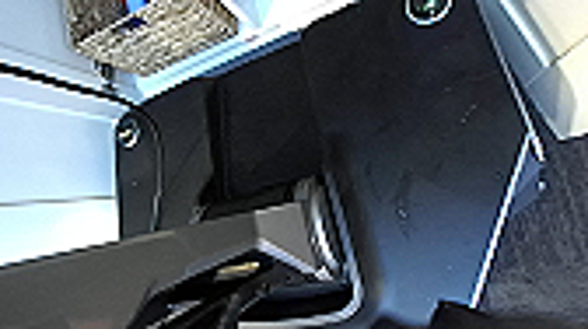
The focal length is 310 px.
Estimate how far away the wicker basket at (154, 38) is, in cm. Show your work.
Physical size ≈ 34.0 cm
Edges: (71, 38), (229, 38)
Size in pixels = 229 - 71 = 158 px
Distance from the camera = focal length * physical size / size in pixels = 310 * 34.0 / 158 = 66.7 cm
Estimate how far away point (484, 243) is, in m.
0.335
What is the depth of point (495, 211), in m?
0.335
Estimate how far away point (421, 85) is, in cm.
38.7
